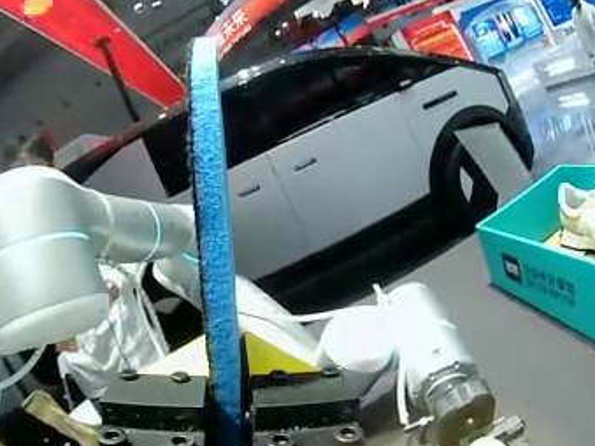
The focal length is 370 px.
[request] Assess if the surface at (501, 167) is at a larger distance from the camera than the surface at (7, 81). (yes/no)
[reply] no
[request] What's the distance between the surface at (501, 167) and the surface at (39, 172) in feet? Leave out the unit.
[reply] 3.1
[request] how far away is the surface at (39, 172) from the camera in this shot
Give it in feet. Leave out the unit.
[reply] 1.0
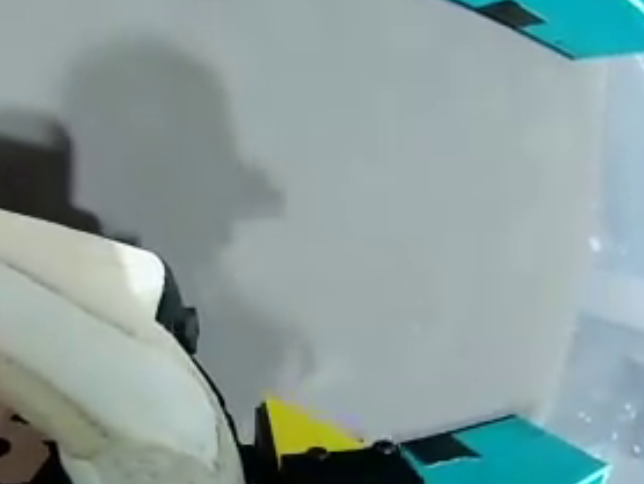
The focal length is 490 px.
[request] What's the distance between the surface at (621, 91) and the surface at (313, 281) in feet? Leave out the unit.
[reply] 1.6
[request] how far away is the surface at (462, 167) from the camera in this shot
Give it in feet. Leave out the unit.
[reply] 1.3
